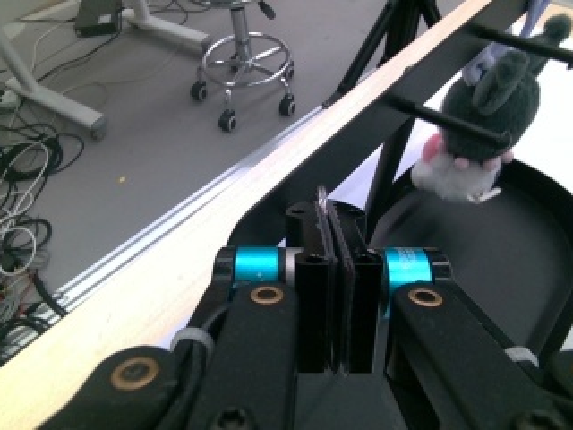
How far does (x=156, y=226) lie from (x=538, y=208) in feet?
3.30

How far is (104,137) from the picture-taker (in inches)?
54.13

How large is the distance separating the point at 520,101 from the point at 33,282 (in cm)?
118.5

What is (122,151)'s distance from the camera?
4.354 feet

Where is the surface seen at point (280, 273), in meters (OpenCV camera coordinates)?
(-0.001, 0.013, 0.086)

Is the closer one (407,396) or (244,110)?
(407,396)

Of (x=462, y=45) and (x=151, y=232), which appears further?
(x=151, y=232)

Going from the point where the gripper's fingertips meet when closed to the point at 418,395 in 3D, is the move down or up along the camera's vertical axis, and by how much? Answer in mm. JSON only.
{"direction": "down", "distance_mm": 25}

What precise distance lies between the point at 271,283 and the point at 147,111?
59.45 inches

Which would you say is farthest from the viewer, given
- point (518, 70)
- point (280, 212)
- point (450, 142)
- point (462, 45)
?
point (450, 142)

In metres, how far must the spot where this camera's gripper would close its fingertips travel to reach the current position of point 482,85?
0.18

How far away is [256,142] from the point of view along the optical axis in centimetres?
131.5

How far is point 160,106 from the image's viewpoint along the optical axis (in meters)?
1.45

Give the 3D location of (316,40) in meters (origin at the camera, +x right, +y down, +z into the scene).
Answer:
(0.125, -0.737, 1.636)

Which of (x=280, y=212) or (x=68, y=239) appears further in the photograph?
(x=68, y=239)

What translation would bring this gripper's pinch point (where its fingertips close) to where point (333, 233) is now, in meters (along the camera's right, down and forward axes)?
(0.002, -0.003, -0.019)

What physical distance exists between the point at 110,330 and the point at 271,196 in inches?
10.94

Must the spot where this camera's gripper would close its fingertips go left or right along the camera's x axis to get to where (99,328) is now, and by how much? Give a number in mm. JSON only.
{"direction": "left", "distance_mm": 162}

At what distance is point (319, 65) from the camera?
5.034ft

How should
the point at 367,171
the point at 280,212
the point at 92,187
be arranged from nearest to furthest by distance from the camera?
the point at 280,212
the point at 367,171
the point at 92,187

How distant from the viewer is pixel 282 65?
1444mm

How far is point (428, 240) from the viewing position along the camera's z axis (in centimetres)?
32.4

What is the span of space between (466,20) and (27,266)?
1224mm

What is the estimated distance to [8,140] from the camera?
1377 millimetres

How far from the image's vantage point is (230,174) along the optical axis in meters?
1.24

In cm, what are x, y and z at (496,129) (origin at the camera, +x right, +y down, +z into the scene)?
(13.3, -5.4, 24.5)
